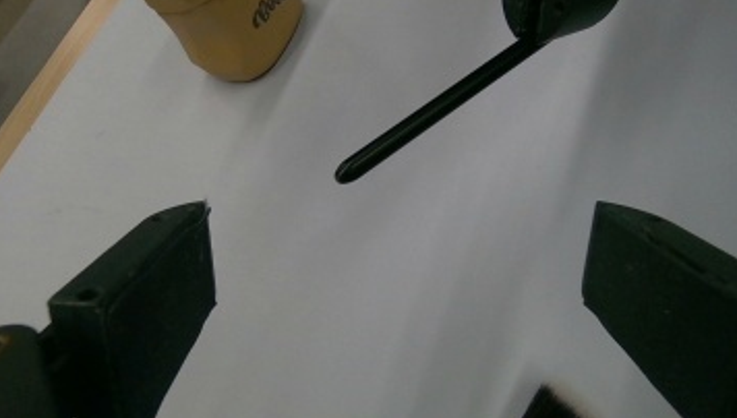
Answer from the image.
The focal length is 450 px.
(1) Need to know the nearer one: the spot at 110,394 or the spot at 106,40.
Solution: spot at 110,394
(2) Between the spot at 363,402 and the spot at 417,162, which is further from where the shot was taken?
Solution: spot at 417,162
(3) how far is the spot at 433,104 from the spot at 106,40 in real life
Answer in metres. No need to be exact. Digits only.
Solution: 0.37
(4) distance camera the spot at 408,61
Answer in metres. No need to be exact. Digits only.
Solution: 0.25
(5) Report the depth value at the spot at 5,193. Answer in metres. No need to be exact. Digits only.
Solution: 0.33
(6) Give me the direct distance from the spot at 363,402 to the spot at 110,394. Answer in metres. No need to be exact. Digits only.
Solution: 0.14
